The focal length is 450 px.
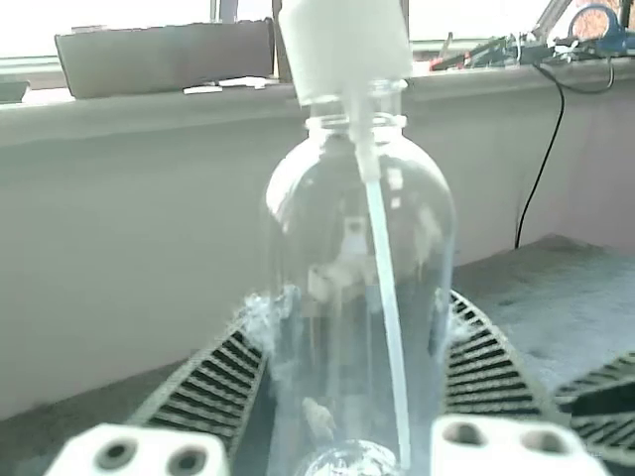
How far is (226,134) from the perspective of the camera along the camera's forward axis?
46.1 centimetres

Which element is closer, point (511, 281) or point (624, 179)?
point (511, 281)

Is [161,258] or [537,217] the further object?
[537,217]

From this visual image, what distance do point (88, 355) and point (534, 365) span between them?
0.421 metres

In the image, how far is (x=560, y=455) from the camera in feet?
0.238

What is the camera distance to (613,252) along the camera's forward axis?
2.096 feet

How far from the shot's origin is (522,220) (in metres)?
0.698

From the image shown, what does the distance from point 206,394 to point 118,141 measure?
1.237 ft

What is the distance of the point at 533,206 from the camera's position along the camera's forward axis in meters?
0.702

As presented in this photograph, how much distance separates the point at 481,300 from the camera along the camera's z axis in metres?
0.535

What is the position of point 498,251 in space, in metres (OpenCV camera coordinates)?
(0.278, 0.021, 0.686)

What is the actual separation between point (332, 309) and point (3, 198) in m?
0.397

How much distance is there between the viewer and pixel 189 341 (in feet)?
1.597

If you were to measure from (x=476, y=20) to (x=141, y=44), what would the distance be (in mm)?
866

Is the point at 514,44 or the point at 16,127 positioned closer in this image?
the point at 16,127

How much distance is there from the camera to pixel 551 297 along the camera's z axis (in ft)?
1.722

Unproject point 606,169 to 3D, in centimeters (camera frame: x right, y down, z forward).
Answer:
(49.6, -11.7, 76.8)

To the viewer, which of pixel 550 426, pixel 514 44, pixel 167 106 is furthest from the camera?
pixel 514 44

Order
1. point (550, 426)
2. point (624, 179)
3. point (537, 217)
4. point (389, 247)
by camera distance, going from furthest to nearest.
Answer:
point (624, 179)
point (537, 217)
point (389, 247)
point (550, 426)

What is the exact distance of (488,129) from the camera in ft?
2.048

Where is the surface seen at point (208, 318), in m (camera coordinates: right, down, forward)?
(-0.119, 0.090, 0.493)

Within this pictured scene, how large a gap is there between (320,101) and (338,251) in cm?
3.3

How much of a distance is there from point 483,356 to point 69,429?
16.09 inches
